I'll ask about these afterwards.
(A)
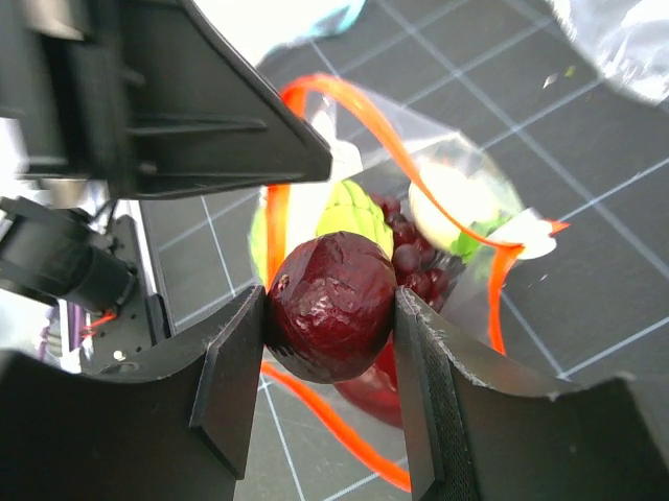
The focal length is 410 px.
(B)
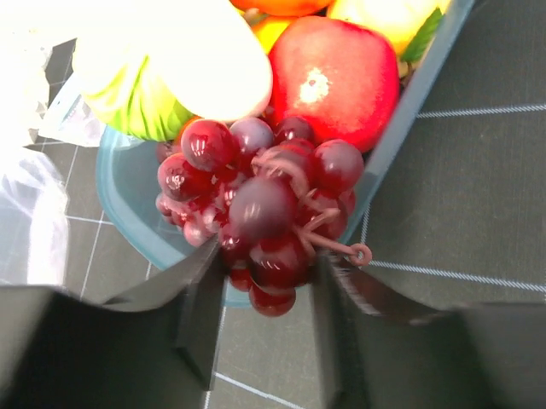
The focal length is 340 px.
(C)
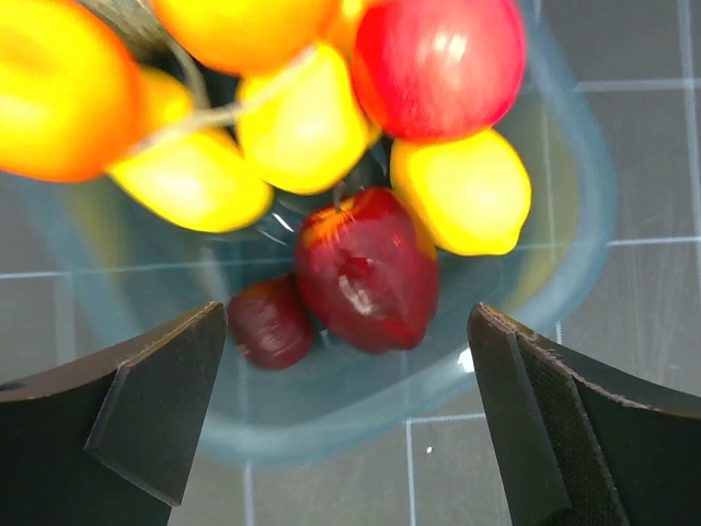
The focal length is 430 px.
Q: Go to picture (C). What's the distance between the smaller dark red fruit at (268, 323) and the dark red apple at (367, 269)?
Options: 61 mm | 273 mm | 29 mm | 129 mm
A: 61 mm
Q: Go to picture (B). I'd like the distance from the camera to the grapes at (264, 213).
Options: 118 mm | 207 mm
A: 118 mm
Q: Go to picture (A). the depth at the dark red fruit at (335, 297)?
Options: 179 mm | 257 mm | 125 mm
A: 125 mm
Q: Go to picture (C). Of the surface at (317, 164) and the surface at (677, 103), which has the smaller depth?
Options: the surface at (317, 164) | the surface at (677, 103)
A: the surface at (317, 164)
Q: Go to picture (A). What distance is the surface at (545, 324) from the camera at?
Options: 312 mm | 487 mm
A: 312 mm
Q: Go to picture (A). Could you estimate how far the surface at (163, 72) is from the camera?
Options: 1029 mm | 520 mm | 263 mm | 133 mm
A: 133 mm
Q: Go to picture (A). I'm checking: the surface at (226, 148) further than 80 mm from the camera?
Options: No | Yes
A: Yes
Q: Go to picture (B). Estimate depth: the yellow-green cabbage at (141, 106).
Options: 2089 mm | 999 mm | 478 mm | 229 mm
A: 229 mm
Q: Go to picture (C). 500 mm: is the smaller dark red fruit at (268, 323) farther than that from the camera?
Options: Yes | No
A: No
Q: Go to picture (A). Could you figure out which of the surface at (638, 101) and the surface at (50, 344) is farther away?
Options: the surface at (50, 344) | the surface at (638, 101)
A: the surface at (50, 344)
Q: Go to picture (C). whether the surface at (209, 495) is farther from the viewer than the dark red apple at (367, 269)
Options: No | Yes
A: Yes
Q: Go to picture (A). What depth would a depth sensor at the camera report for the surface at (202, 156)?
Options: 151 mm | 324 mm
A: 151 mm
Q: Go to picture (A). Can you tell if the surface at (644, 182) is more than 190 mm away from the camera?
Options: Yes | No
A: Yes
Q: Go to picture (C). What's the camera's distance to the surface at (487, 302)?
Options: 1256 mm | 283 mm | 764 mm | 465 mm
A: 283 mm
